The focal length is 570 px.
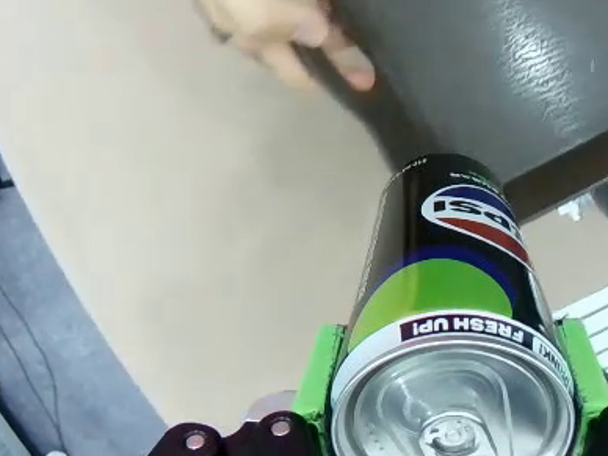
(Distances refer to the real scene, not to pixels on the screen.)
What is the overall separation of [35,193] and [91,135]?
4.06 inches

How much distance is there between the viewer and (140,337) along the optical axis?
23.43 inches

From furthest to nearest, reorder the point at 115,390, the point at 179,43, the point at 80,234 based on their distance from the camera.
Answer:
the point at 115,390 > the point at 80,234 > the point at 179,43

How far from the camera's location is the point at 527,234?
0.47 meters

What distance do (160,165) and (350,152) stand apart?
0.18 metres

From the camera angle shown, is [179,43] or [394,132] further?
[179,43]

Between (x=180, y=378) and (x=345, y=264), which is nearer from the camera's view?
(x=345, y=264)

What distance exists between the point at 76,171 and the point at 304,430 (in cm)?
50.5

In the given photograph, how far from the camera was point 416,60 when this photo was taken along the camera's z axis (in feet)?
1.02

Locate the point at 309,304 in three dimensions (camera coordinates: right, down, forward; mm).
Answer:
(5, 73, 537)

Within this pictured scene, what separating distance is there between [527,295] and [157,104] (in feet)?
1.45

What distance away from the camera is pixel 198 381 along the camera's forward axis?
1.965ft

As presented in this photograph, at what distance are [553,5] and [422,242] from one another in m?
0.21

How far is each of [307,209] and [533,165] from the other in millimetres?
232

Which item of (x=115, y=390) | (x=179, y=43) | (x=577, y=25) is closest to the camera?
(x=577, y=25)

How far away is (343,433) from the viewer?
0.371 ft

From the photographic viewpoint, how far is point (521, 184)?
1.045ft

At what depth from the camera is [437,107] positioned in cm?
31.7

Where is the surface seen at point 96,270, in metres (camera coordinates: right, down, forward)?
(-0.221, 0.047, 0.577)

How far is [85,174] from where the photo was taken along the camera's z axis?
1.781ft

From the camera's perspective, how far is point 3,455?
1821 millimetres

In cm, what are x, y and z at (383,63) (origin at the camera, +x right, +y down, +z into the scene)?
(4.5, -9.4, 31.5)

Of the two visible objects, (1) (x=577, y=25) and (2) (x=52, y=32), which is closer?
(1) (x=577, y=25)
